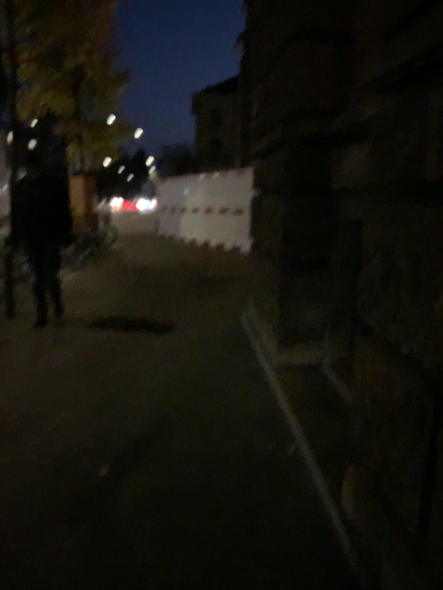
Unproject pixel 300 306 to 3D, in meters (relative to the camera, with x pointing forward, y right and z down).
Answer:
(3.69, 0.59, 0.13)

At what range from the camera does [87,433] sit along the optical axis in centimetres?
290

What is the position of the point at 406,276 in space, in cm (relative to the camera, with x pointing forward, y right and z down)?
(146, 55, -4)

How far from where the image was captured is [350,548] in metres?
1.88

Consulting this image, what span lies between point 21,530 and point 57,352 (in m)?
2.53

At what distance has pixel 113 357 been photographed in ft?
14.1

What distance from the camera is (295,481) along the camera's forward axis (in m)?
2.38

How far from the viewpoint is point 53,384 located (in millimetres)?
3680

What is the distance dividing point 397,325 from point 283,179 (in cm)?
223

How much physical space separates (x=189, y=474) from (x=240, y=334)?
2.50m

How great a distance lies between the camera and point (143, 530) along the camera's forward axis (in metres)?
2.04

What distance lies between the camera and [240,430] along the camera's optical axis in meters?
2.91

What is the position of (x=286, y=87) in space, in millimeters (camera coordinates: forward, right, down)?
(3459, 458, -1406)

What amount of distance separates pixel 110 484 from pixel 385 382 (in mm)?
1439

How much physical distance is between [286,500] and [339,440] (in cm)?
52

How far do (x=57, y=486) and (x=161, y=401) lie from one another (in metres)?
1.08

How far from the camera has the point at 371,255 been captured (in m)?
1.79

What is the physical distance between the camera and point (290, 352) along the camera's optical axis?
12.6ft
